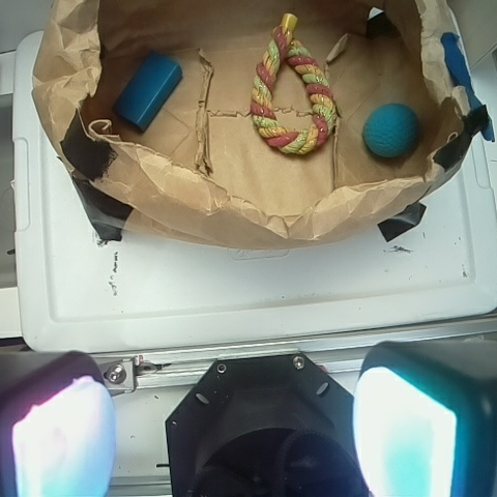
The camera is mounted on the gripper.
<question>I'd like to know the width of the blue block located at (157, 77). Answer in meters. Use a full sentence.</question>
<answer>To grasp the blue block located at (157, 77), the gripper must open about 0.034 meters.</answer>
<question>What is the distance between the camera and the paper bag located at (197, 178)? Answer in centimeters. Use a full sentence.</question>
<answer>The paper bag located at (197, 178) has a depth from the camera of 16.2 centimeters.</answer>
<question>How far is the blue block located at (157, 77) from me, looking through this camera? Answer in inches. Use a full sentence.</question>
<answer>The depth of the blue block located at (157, 77) is 11.1 inches.</answer>
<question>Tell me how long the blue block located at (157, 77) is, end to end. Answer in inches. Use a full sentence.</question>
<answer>The overall length of the blue block located at (157, 77) works out to 2.5 inches.</answer>
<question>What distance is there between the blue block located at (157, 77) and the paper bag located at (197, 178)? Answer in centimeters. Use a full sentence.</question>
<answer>The actual distance between the blue block located at (157, 77) and the paper bag located at (197, 178) is close to 16.9 centimeters.</answer>
